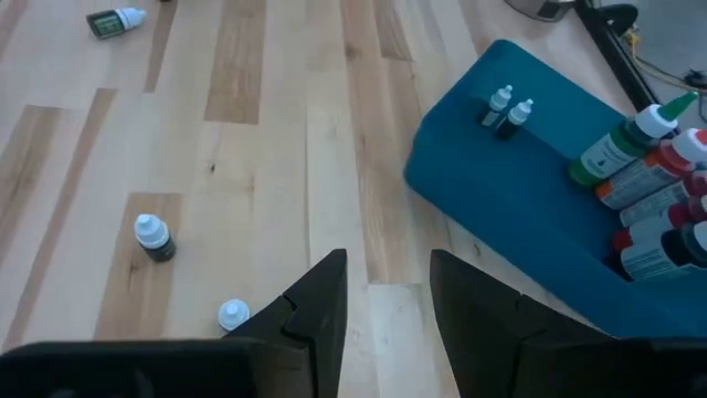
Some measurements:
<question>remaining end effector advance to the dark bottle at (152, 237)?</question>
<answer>10.2cm.</answer>
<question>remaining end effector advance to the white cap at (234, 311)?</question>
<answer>7.0cm.</answer>
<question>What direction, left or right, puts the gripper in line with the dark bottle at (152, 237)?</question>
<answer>Left!</answer>
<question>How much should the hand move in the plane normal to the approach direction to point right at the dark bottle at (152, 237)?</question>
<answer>13.4cm to the left, then 4.2cm down.</answer>
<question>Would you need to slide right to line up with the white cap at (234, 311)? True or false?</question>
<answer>False</answer>
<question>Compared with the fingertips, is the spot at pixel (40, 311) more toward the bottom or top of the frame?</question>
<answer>Bottom.</answer>
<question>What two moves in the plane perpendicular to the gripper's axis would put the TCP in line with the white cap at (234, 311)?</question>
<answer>7.7cm to the left, then 7.2cm down.</answer>
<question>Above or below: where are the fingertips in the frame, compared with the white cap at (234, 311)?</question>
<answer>Above.</answer>
